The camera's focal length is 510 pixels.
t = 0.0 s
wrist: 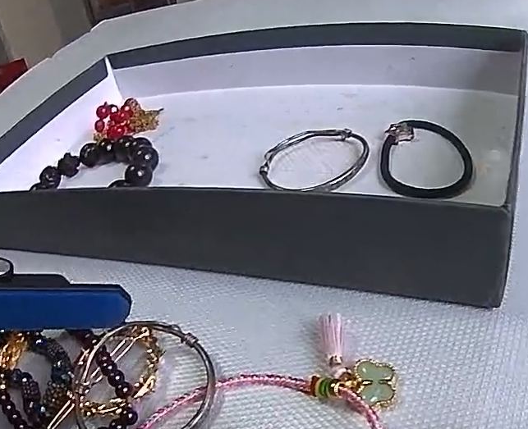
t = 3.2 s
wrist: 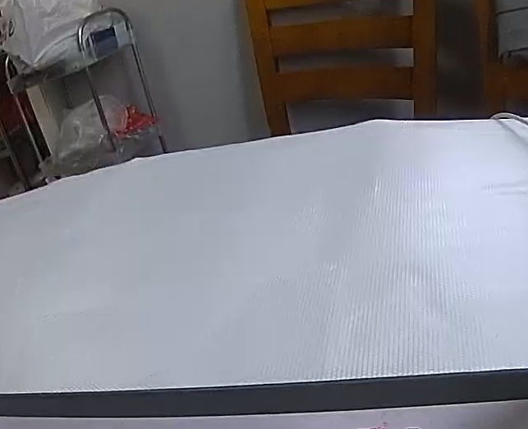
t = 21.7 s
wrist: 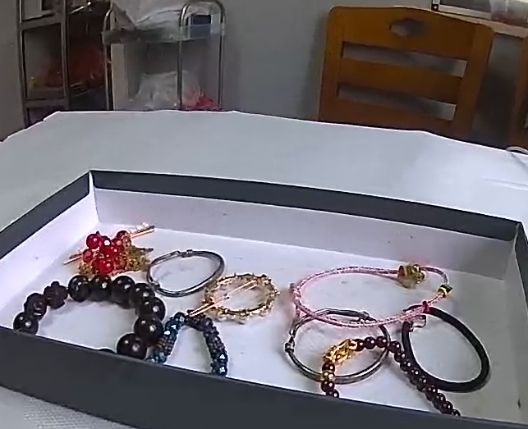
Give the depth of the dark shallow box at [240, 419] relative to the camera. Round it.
0.17 meters

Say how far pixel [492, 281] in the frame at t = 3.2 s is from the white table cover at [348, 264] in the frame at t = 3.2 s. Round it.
0.08 meters

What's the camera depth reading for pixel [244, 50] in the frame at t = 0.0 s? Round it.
0.32 meters

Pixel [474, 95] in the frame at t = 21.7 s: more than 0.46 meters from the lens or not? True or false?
true

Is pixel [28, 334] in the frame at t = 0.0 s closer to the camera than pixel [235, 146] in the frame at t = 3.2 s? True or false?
true

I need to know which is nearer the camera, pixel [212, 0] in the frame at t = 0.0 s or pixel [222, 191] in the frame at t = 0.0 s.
pixel [222, 191] in the frame at t = 0.0 s

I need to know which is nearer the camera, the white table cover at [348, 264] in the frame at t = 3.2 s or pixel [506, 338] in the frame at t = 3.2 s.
pixel [506, 338] in the frame at t = 3.2 s

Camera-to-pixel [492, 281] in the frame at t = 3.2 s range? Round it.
0.23 meters

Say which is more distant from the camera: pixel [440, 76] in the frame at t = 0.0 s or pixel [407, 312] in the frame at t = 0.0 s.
pixel [440, 76] in the frame at t = 0.0 s

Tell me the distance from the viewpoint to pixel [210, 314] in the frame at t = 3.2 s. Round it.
0.27 meters

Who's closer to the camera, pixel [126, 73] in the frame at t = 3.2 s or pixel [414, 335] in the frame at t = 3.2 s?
pixel [414, 335] in the frame at t = 3.2 s

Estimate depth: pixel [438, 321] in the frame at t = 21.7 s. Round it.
0.24 meters

